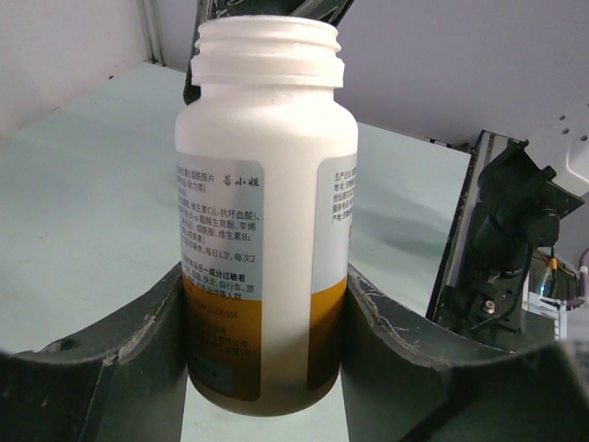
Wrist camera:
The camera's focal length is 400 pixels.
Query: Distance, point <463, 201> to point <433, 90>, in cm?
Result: Approx. 23.8 cm.
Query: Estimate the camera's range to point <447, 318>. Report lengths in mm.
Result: Approx. 448 mm.
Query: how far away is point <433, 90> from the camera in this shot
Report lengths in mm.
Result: Approx. 720 mm.
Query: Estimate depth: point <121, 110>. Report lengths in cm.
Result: Approx. 71.1 cm.
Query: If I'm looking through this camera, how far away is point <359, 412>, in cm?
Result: Approx. 11.4 cm.
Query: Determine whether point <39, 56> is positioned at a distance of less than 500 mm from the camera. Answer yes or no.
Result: No.
